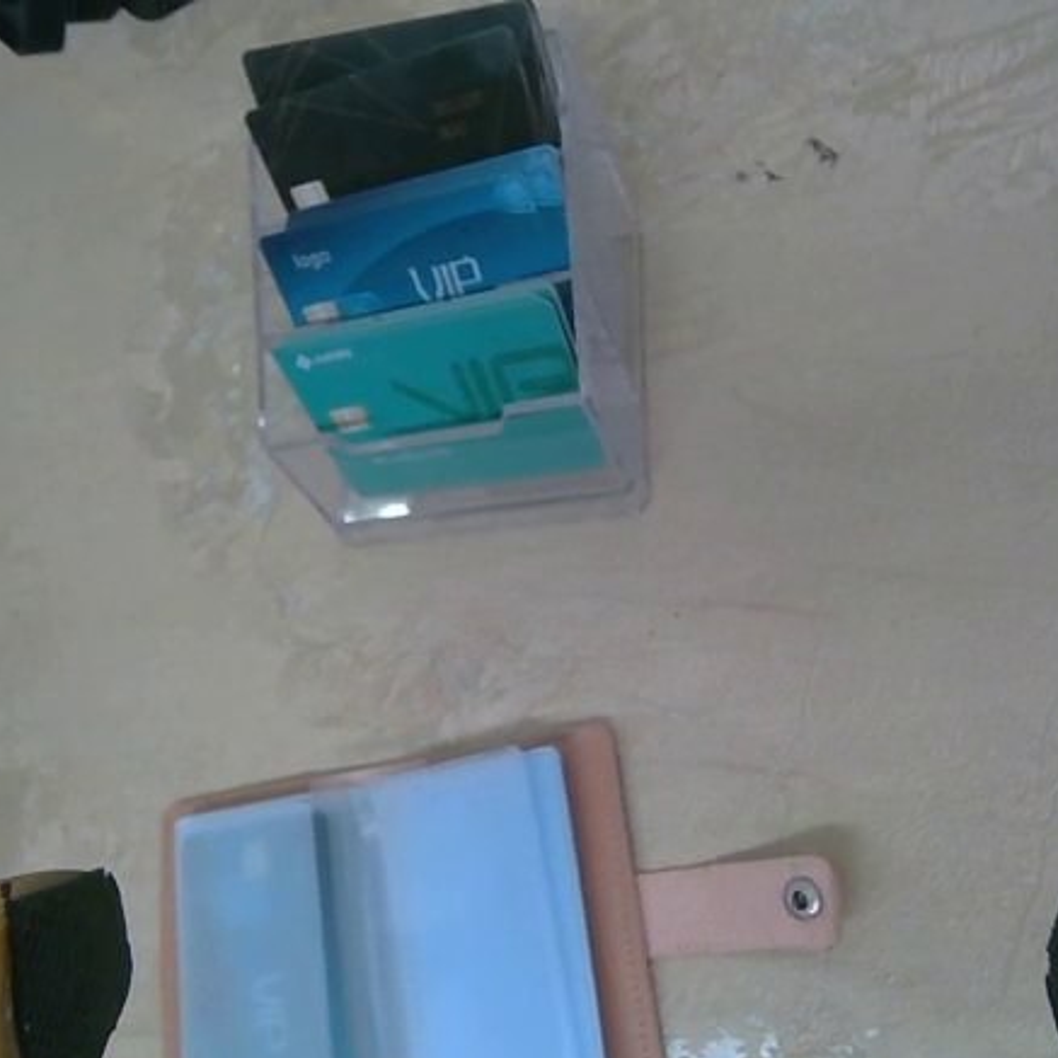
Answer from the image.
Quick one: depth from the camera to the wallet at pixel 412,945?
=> 27.0 cm
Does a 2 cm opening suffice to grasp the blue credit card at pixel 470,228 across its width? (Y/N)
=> N
